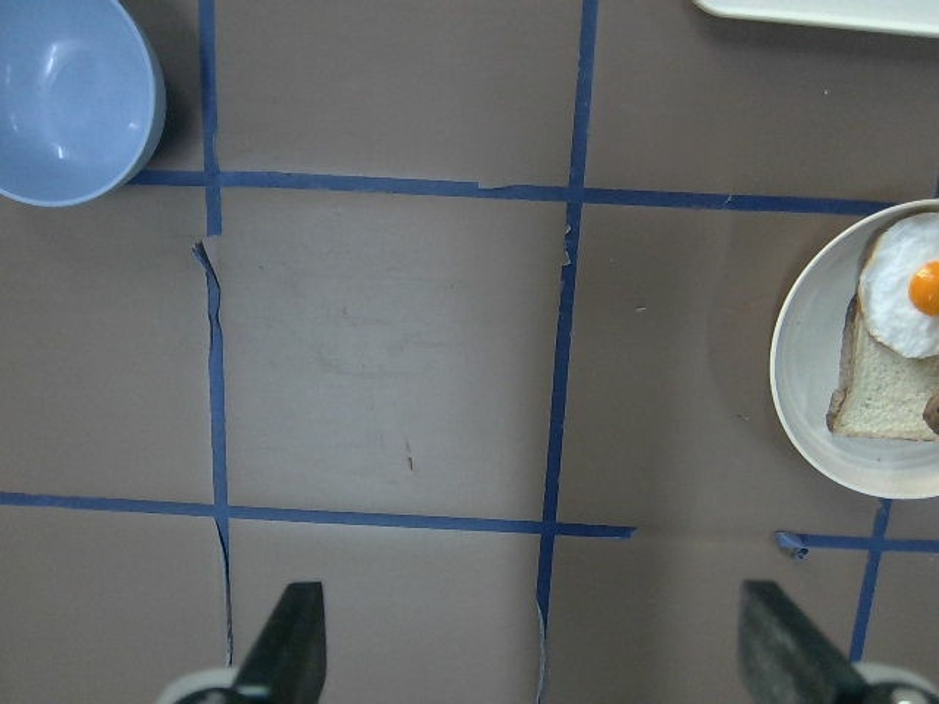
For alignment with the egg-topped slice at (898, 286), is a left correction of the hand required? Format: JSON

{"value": false}

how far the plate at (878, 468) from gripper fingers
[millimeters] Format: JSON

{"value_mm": 419}

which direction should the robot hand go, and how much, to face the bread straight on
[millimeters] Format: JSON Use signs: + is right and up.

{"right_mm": 264, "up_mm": 3}

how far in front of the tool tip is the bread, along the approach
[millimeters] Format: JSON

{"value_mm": 295}

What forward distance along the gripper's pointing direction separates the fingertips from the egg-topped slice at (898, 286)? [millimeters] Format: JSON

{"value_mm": 279}

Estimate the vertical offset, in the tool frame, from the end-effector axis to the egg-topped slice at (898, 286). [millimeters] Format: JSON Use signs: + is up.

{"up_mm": 72}

